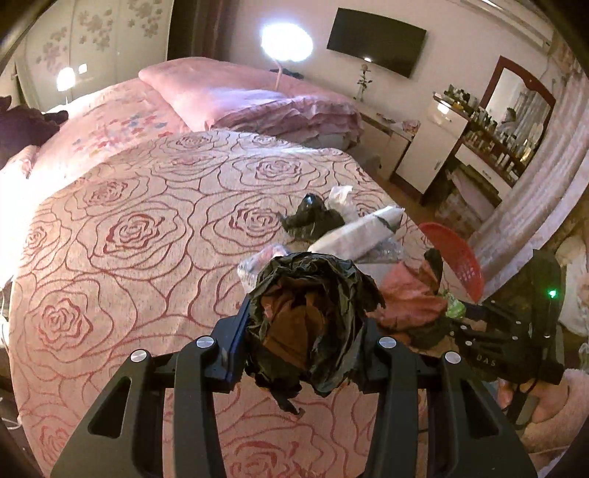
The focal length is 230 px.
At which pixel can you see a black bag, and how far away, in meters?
[313,324], 0.085 meters

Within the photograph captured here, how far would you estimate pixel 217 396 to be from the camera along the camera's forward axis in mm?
138

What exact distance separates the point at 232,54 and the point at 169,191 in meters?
3.839

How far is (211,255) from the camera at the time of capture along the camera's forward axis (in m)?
0.218

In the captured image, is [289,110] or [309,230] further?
[289,110]

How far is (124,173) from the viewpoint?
26.5 cm

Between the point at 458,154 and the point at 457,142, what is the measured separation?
8.1cm

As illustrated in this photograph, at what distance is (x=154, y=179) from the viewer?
26.7cm

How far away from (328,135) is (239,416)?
3.269 feet

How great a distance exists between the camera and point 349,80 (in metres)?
1.750

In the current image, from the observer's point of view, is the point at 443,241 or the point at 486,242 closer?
the point at 443,241

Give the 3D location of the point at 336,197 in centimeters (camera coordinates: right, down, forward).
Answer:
(5.1, -5.7, 26.9)

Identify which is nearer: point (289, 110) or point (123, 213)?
point (123, 213)

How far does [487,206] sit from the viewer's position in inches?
46.28

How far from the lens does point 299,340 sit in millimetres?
83

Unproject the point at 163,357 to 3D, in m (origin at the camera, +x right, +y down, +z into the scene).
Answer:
(-0.050, 0.043, 0.069)

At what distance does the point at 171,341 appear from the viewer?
6.11 inches

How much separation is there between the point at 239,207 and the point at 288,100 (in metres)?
0.644
